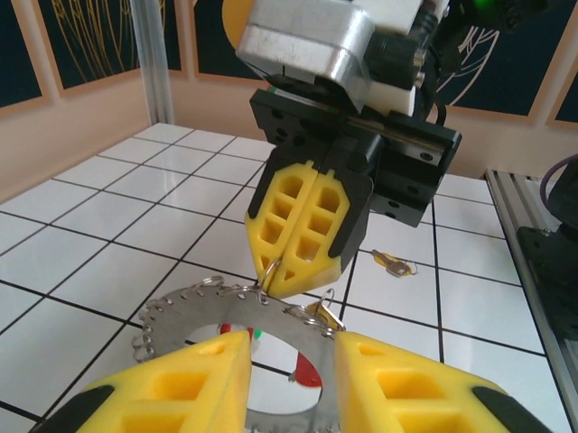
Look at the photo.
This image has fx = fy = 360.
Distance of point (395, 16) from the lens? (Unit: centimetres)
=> about 10.8 centimetres
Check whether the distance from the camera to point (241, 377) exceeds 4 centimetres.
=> yes
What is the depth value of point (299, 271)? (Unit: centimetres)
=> about 16.4 centimetres
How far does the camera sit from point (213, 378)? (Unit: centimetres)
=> about 6.8 centimetres
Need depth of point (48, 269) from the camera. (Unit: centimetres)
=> about 40.6 centimetres
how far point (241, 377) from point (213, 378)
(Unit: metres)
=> about 0.017 metres
